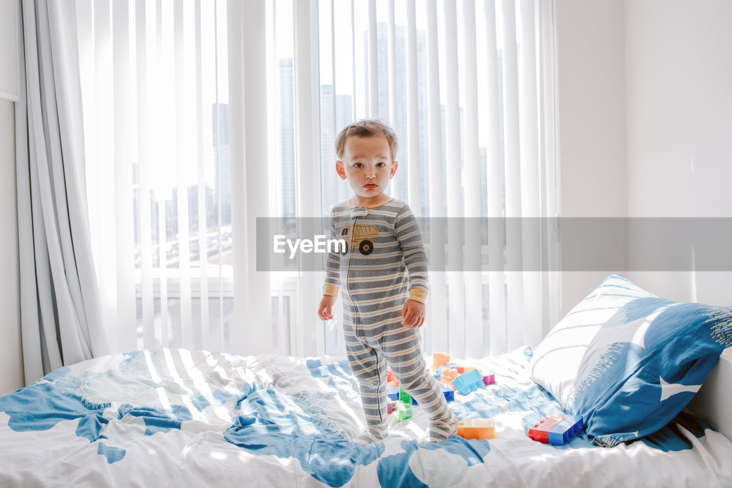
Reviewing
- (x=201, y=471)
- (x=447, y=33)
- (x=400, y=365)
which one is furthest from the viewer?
(x=447, y=33)

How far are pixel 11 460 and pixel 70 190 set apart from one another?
121cm

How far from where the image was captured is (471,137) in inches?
81.4

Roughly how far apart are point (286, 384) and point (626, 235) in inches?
62.0

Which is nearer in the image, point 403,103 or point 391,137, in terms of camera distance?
point 391,137

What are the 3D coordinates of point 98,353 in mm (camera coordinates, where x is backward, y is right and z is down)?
(-1996, -1120, 459)

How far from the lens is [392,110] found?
2.08 m

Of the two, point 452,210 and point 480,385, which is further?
point 452,210

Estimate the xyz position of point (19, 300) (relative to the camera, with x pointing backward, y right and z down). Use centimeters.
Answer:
(-197, -143, 23)

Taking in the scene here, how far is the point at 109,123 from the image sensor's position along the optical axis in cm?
218

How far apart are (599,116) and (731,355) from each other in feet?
3.88

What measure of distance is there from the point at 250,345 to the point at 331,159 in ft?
2.98

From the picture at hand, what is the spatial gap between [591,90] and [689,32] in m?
0.49

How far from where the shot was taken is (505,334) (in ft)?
7.04

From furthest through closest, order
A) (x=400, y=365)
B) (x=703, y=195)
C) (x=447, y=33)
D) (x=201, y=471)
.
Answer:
1. (x=447, y=33)
2. (x=703, y=195)
3. (x=400, y=365)
4. (x=201, y=471)

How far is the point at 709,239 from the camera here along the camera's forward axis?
1.52m

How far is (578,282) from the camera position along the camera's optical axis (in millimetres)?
2125

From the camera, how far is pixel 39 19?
6.43 ft

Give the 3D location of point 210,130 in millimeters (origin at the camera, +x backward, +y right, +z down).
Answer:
(-2125, -691, -504)

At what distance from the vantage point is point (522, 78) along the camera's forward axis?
6.88ft

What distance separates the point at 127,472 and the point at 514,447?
0.88 meters

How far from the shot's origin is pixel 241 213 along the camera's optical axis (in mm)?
2129
